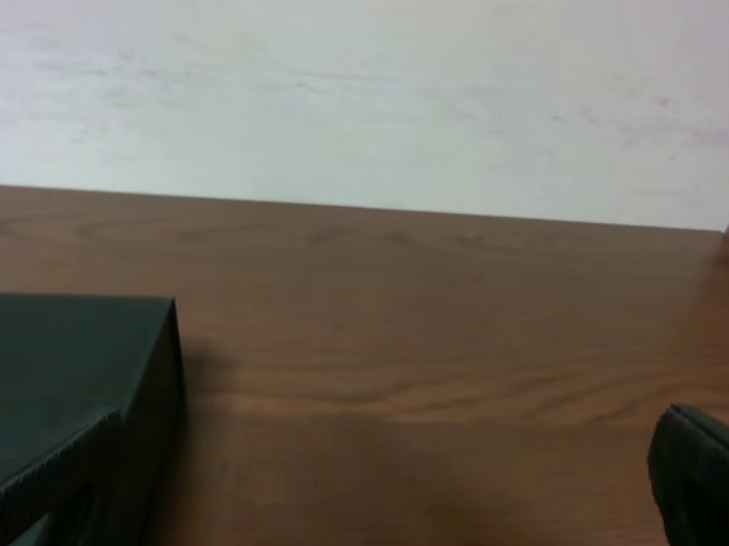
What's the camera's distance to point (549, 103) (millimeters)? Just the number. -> 563
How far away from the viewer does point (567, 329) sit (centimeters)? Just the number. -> 43.5
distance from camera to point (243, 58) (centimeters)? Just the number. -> 51.8
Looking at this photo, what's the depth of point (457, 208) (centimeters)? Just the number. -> 62.2
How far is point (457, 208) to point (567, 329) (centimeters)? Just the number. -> 23.7
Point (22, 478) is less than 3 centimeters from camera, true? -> No.
